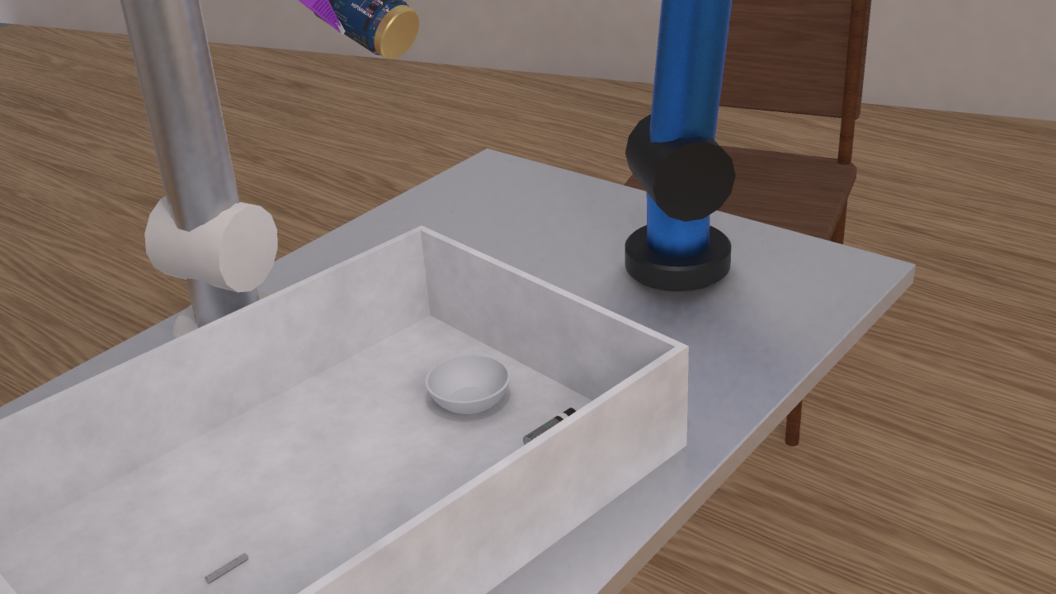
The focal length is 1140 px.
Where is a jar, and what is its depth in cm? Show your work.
Pixel: (378, 25)
Endpoints: (345, 29), (417, 29)
Apparent span = 417 - 345 = 72 px
Actual span ~ 9.3 cm
Distance = focal length * actual span / apparent span = 1140 * 9.3 / 72 = 147.2 cm
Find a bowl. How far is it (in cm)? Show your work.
Pixel: (468, 383)
Endpoints: (426, 384), (508, 384)
Apparent span = 508 - 426 = 82 px
Actual span ~ 8.9 cm
Distance = focal length * actual span / apparent span = 1140 * 8.9 / 82 = 123.7 cm
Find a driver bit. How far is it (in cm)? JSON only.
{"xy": [226, 568], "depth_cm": 102.8}
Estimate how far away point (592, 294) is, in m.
1.425
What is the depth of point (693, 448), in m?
1.152
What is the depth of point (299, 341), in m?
1.265
